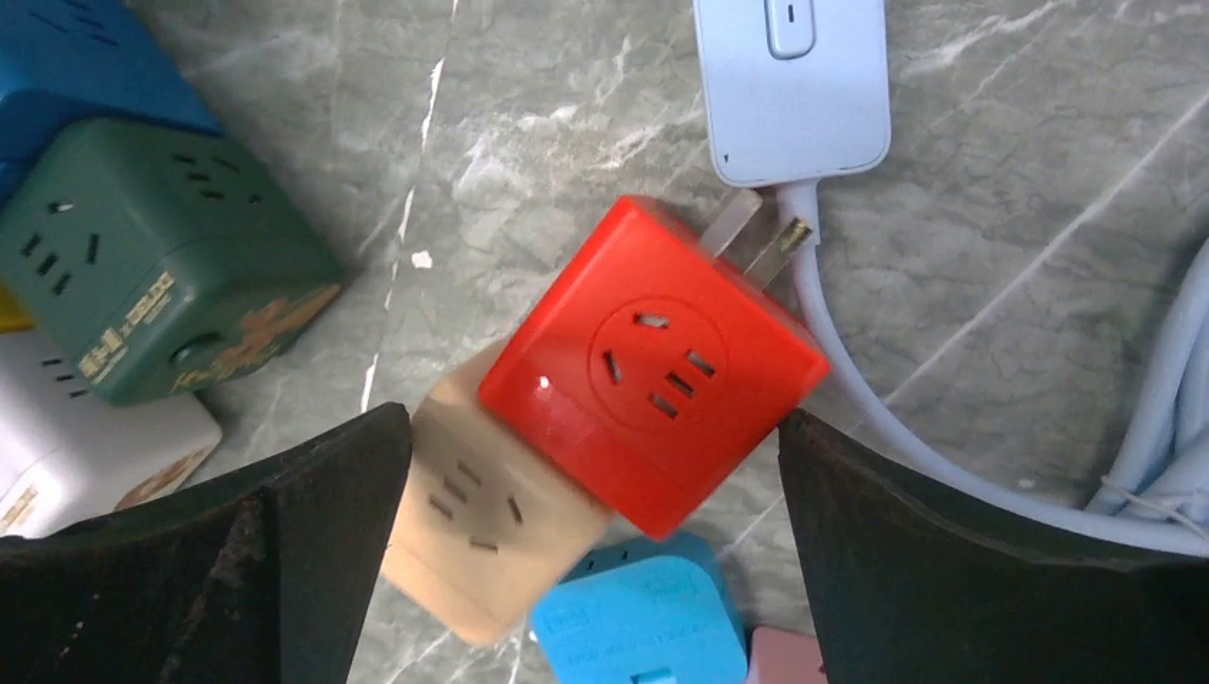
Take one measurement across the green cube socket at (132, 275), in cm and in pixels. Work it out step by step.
Real span ≈ 7.3 cm
Edge pixels: (57, 343), (258, 164)
Apparent span = √((258 − 57)² + (343 − 164)²) = 269 px
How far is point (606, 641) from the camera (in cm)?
20.6
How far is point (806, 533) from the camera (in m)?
0.124
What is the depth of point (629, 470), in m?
0.144
